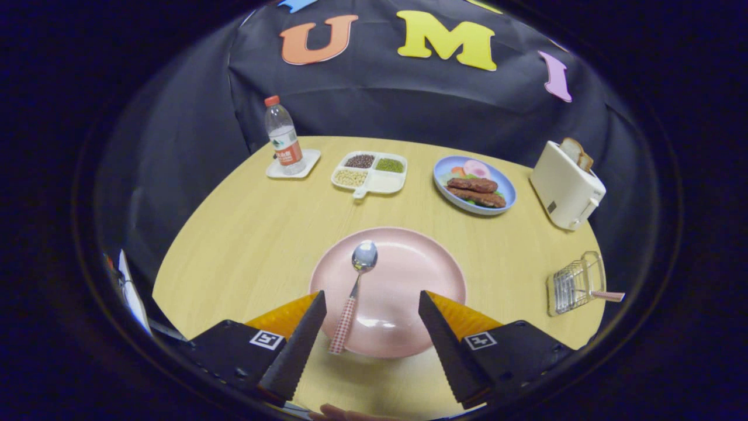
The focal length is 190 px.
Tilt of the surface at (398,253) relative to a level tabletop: 6 degrees
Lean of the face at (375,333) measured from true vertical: 75 degrees
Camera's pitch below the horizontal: 49 degrees
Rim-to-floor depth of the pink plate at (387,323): 2.3cm
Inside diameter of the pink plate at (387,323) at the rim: 19.7cm
